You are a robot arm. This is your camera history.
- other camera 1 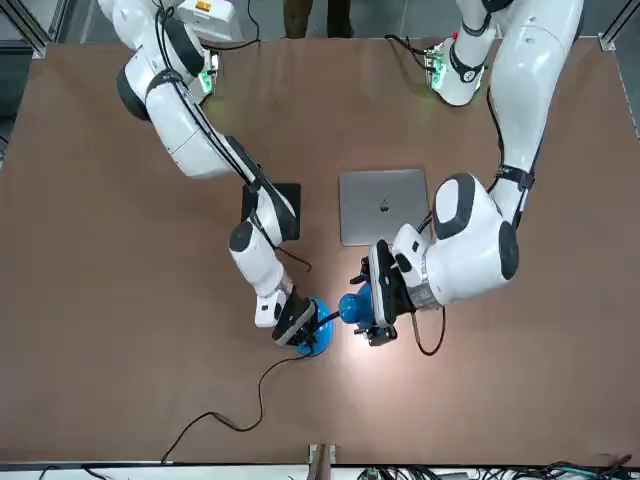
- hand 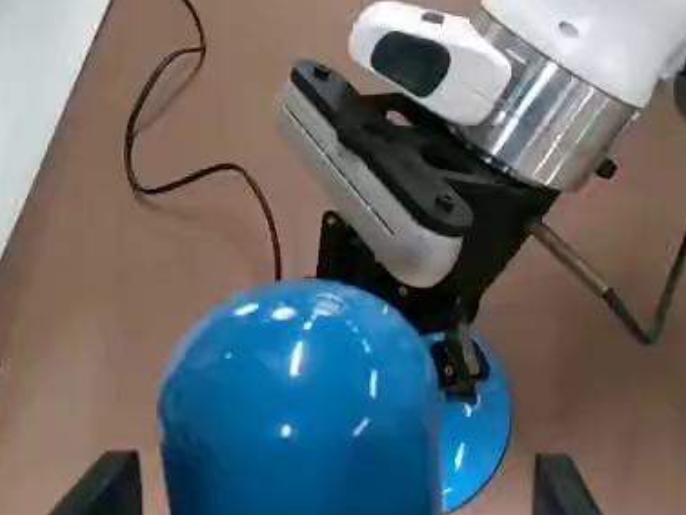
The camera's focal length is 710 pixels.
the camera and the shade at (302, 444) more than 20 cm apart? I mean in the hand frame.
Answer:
no
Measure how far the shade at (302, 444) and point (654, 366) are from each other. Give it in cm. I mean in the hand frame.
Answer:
I'd say 39.7 cm.
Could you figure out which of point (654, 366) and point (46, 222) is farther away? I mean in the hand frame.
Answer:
That would be point (46, 222).
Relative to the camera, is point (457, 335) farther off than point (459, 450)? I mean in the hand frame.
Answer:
no
